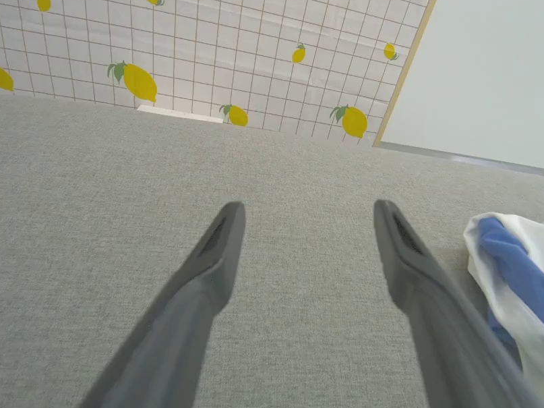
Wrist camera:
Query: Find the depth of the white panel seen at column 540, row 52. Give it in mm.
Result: 980
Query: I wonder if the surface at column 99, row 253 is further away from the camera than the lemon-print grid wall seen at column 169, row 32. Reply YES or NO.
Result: NO
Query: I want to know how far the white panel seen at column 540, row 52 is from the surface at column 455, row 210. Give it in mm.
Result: 1072
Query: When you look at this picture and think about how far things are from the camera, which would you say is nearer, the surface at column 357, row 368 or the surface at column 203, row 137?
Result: surface at column 357, row 368
